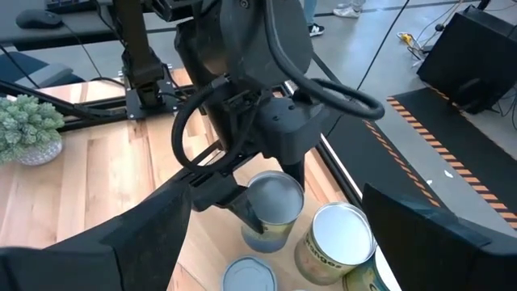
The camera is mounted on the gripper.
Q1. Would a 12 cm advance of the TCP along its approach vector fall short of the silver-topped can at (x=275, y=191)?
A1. Yes

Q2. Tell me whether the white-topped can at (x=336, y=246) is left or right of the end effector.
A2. Right

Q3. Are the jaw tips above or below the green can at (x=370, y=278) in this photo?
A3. Above

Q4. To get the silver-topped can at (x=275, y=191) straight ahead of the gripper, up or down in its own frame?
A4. Down

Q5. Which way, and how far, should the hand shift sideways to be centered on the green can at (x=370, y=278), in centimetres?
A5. Right 10.6 cm

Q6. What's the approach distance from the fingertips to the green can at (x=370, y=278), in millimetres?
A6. Roughly 107 mm

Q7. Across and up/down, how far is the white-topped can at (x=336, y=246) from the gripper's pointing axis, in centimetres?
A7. Right 7.1 cm, down 13.4 cm

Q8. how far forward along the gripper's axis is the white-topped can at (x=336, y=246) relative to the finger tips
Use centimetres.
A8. Roughly 11.9 cm

